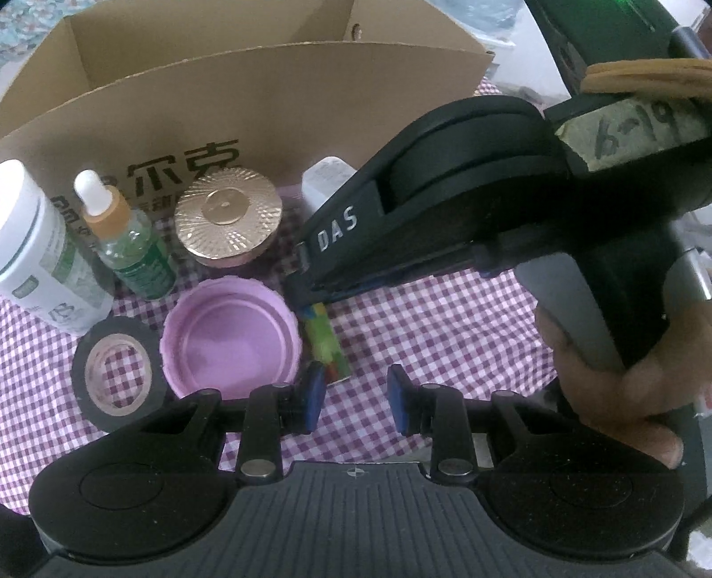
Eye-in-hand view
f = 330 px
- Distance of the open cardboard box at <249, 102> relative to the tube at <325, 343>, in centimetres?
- ~13.0 centimetres.
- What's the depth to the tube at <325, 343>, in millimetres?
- ~175 millimetres.
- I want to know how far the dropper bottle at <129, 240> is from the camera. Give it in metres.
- ~0.126 metres.
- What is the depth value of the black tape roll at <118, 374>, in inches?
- ~5.8 inches.
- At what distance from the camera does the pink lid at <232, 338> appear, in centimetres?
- ~17.3 centimetres.
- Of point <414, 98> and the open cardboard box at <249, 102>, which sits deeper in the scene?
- Point <414, 98>.
